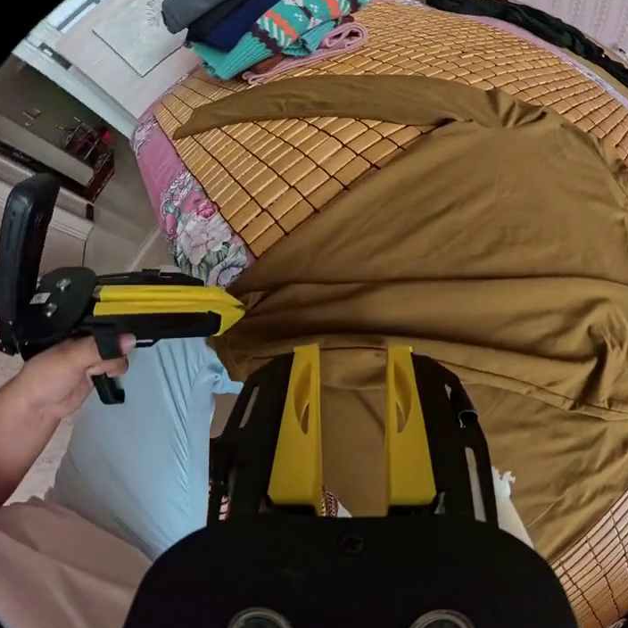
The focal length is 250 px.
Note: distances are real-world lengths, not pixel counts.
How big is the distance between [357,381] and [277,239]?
0.17m

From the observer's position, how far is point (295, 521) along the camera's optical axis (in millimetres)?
43

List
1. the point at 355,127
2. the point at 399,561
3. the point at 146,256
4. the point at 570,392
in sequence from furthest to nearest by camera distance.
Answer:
1. the point at 146,256
2. the point at 355,127
3. the point at 570,392
4. the point at 399,561

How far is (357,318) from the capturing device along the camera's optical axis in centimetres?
21.3

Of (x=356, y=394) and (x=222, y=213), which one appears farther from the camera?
(x=222, y=213)

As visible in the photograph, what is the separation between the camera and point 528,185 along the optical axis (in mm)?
190

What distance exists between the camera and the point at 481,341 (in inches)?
6.98

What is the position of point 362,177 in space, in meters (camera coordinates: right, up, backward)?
(0.047, 0.149, -0.249)

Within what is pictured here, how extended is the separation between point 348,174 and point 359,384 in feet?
0.72

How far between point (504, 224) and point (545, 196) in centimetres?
7.9

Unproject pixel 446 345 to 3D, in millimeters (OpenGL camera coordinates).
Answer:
(107, -24, -183)

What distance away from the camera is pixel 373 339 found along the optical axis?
204mm

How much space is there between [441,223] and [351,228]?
0.09 metres

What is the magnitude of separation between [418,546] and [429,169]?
0.956 feet

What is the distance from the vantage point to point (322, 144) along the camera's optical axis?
272 millimetres

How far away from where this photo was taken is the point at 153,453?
0.22m

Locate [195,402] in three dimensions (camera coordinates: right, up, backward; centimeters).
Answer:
(-15.3, -10.6, -29.0)

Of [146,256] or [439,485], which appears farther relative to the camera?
[146,256]

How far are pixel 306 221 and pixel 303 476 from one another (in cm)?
23.3

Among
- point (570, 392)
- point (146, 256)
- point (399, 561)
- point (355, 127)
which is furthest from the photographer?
point (146, 256)

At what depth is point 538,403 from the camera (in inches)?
5.87

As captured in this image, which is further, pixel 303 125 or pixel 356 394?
pixel 303 125

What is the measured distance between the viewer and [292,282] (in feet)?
0.80
